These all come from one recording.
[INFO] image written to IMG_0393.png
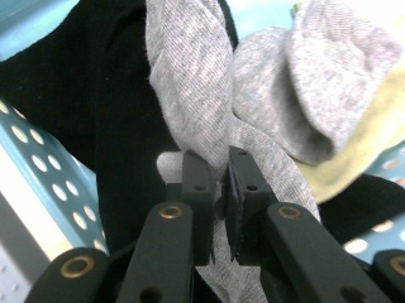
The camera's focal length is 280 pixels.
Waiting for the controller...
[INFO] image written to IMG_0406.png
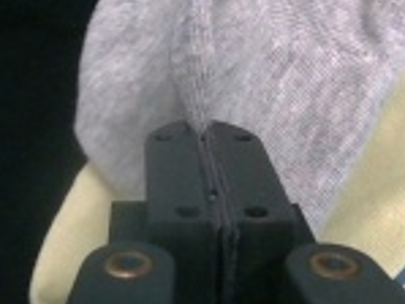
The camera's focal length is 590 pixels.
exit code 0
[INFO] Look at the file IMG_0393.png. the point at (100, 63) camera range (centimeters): 13.7
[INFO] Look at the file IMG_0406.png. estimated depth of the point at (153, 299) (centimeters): 6.6
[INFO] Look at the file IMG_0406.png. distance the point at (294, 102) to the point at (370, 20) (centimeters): 2.5
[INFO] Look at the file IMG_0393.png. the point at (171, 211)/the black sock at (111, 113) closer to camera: point at (171, 211)
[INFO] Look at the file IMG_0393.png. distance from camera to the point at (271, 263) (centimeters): 7.3
